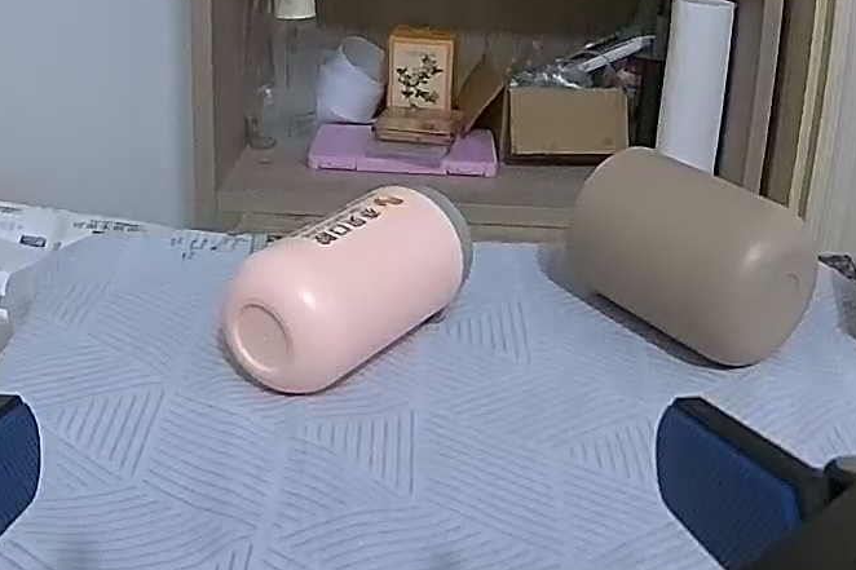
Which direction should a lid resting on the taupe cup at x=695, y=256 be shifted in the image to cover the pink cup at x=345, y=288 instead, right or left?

Left

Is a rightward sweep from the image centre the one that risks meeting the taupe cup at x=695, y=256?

Yes

